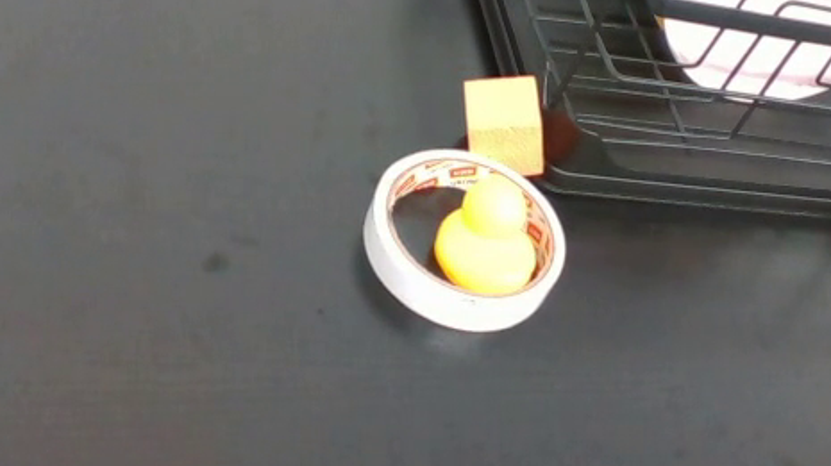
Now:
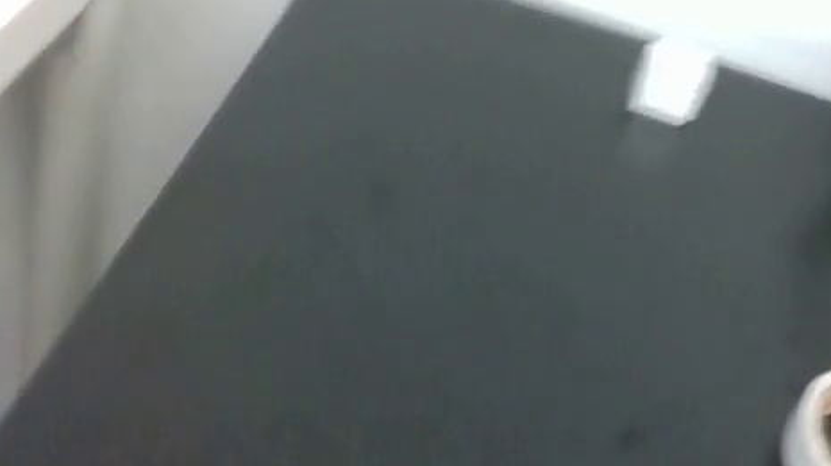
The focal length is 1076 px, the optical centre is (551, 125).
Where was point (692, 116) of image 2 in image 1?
out of view
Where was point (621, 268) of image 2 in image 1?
[200, 95]
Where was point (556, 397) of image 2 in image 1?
[141, 236]
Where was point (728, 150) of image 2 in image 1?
out of view
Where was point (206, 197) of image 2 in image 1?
out of view
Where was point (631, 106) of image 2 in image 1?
out of view
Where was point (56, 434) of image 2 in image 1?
out of view
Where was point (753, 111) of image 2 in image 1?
out of view
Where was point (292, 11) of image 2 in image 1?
out of view
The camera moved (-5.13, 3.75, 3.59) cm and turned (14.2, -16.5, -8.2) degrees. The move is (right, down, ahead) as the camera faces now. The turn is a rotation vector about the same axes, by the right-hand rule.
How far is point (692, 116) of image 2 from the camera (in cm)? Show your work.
Same point in image 1: out of view, so can't triangulate
Depth by eye ≈ 62.6 cm
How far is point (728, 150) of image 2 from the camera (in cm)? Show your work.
Same point in image 1: out of view, so can't triangulate
Depth by eye ≈ 60.8 cm
